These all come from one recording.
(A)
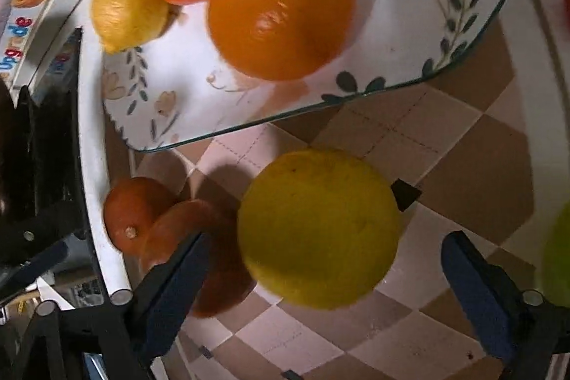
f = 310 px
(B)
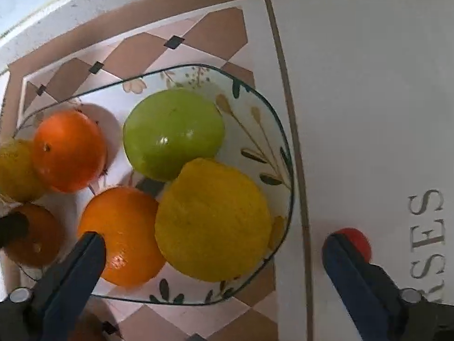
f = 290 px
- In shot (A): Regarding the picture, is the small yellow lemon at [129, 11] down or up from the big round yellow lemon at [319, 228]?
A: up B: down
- A
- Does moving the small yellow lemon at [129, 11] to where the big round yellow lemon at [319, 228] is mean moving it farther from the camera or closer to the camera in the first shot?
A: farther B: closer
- B
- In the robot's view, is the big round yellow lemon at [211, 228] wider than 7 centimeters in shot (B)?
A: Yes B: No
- B
